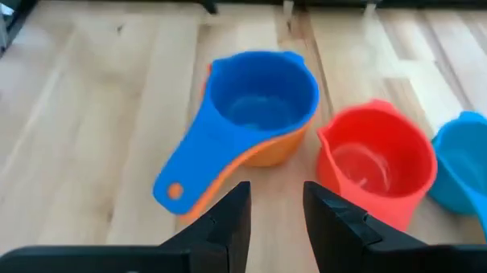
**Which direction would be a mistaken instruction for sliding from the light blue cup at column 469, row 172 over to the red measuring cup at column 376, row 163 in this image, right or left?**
right

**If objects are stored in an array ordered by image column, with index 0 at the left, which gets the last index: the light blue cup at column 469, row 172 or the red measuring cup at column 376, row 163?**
the light blue cup

